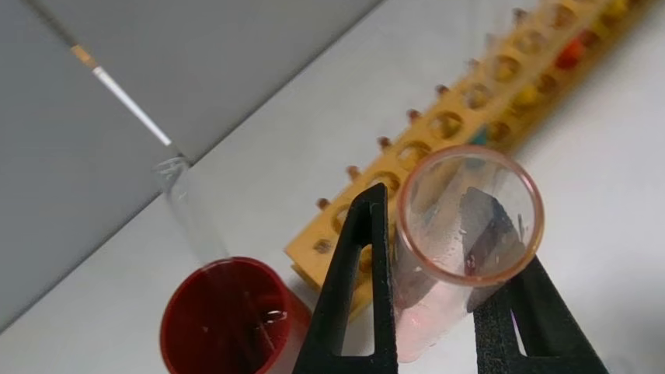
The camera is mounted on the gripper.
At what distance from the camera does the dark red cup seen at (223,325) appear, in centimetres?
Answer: The camera is separated from the dark red cup seen at (223,325) by 35 centimetres.
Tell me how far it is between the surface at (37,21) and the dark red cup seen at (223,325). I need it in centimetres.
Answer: A string stretched from the surface at (37,21) to the dark red cup seen at (223,325) would measure 23 centimetres.
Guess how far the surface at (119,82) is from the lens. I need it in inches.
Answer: From where the picture was taken, the surface at (119,82) is about 15 inches away.
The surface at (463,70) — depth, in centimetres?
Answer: The surface at (463,70) has a depth from the camera of 45 centimetres.
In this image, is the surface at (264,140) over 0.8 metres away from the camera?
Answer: no
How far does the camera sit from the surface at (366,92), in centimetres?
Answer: The estimated depth of the surface at (366,92) from the camera is 47 centimetres.
